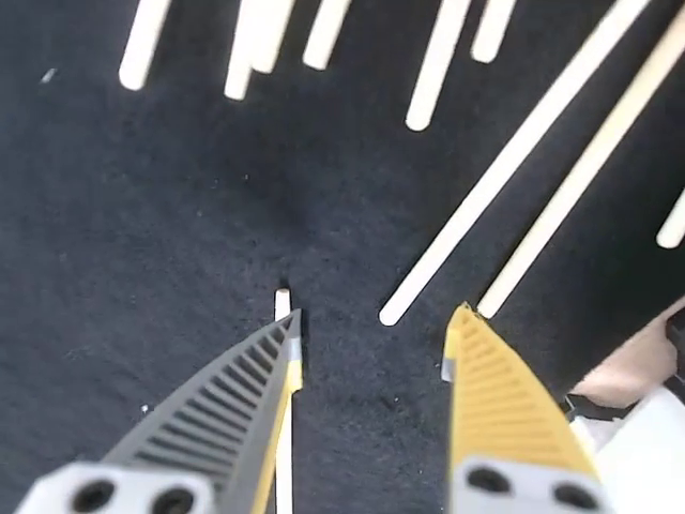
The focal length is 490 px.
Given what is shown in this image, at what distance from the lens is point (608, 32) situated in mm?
123

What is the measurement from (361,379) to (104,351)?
0.282 ft

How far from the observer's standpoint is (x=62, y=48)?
0.12m

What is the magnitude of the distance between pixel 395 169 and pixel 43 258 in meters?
0.11

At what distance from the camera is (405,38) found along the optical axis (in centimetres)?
12.1

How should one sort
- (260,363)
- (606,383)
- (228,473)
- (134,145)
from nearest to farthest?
(228,473)
(260,363)
(134,145)
(606,383)

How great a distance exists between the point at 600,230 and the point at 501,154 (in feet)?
0.13

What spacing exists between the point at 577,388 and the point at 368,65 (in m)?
0.13

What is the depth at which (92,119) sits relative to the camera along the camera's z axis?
128mm

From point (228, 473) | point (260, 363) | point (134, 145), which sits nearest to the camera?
point (228, 473)

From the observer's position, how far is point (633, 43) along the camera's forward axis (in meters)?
0.12

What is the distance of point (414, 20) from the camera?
120 millimetres

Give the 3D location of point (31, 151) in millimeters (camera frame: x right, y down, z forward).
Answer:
(-80, -27, 131)

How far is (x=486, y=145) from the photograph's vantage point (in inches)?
5.27

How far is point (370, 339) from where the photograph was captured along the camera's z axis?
16.1 cm

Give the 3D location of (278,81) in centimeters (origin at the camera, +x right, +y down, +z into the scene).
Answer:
(-1.3, -4.3, 12.5)

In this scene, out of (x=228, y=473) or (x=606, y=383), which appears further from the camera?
(x=606, y=383)

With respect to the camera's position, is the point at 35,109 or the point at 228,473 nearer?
the point at 228,473

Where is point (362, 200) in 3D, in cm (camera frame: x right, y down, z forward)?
(0.9, -1.4, 14.0)

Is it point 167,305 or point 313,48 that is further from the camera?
point 167,305

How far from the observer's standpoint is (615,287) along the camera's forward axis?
155mm

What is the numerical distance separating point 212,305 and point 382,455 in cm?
8.8
